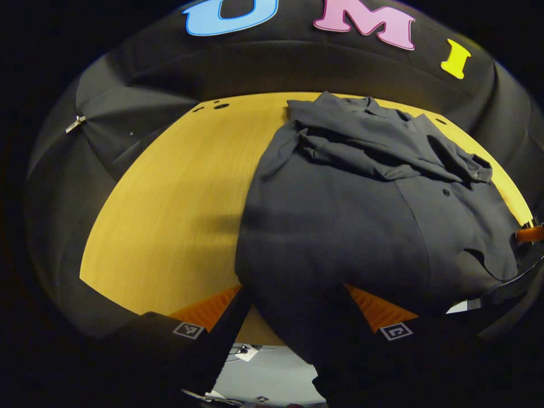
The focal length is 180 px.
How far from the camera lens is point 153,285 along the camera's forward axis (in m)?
0.15

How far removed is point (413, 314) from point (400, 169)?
216mm

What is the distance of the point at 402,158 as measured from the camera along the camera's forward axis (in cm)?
19.9

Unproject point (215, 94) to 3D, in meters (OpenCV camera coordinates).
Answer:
(-0.233, -0.477, 0.557)

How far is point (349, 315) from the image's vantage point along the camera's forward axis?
88mm

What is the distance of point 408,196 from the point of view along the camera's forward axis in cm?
18.2

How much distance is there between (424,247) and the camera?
0.447ft

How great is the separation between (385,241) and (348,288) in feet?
0.23

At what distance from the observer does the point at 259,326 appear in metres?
0.12

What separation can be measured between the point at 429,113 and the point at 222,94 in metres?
0.87

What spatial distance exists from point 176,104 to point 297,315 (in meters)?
0.82

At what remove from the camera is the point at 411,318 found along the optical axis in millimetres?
56

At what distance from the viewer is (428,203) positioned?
0.17m

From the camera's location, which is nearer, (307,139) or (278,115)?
(307,139)

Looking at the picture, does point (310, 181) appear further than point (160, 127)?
No

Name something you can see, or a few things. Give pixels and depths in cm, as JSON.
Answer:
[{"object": "yellow wooden table", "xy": [170, 215], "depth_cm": 20.6}, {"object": "dark grey buttoned shirt", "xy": [340, 215], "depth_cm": 17.9}]

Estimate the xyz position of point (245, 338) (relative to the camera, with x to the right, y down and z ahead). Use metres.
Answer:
(-0.027, 0.126, 0.110)
